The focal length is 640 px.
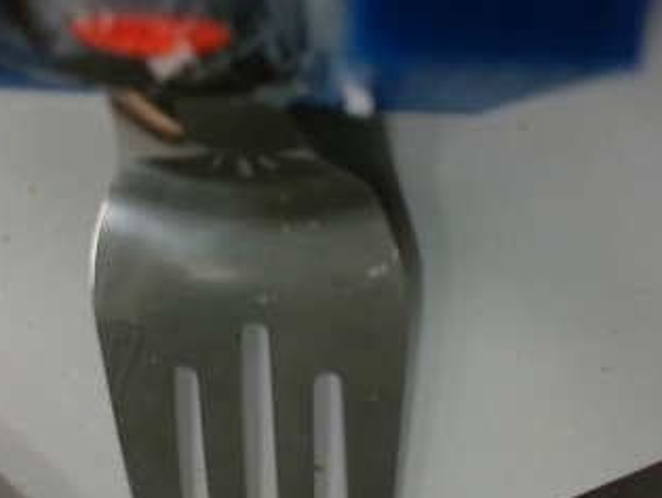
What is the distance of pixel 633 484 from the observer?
0.351 ft

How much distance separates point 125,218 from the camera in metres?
0.08

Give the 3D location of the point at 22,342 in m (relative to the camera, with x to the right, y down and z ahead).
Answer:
(-0.046, 0.014, 0.098)

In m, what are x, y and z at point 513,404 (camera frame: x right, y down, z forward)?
(0.028, 0.024, 0.099)

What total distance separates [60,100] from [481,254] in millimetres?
57

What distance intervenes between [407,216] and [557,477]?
5.5 centimetres

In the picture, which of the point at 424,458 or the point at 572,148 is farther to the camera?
the point at 424,458

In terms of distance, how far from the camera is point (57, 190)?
0.09 meters

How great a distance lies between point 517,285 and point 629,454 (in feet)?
0.13

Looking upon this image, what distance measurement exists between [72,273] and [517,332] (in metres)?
0.06

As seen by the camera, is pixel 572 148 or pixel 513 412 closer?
pixel 572 148

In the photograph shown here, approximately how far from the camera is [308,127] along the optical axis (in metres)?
0.07

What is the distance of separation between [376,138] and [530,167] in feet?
0.07

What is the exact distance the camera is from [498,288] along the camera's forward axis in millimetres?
89

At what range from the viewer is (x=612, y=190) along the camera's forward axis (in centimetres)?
8.2

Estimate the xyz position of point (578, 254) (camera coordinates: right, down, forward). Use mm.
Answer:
(33, 1, 86)

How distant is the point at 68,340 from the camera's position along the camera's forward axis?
0.319ft

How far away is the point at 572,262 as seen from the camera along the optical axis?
8.7 cm

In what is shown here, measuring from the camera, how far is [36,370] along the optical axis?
0.10 meters

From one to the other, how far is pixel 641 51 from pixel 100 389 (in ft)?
0.29
